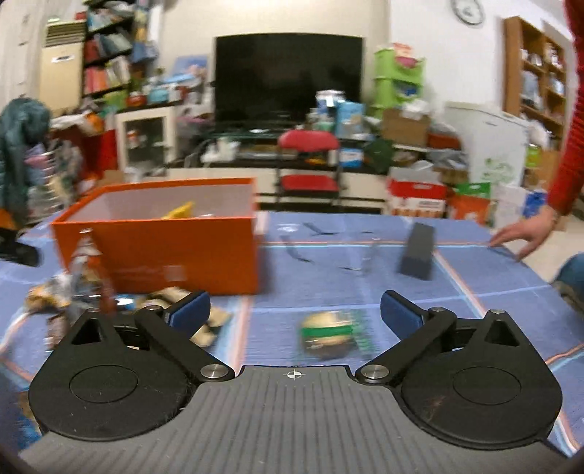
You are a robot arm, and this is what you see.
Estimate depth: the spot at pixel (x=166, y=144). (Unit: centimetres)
about 161 centimeters
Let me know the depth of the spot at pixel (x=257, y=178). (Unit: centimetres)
about 159 centimeters
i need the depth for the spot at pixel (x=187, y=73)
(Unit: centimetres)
about 185 centimeters
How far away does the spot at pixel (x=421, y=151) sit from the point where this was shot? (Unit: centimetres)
about 161 centimeters
